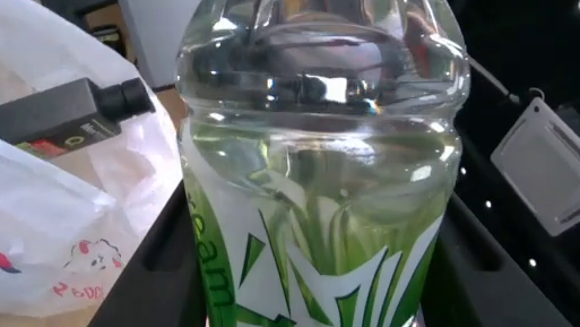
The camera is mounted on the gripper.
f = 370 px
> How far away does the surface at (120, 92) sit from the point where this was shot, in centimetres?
The depth is 31.8 cm.
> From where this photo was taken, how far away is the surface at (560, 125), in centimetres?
The surface at (560, 125) sits about 217.6 cm away.
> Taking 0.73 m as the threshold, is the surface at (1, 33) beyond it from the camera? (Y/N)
N
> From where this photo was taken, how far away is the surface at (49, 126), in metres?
That's 0.290 m.
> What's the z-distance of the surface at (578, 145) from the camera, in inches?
82.9 in, roughly.
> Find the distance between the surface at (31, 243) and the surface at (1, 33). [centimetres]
Somewhere around 18.5 cm.
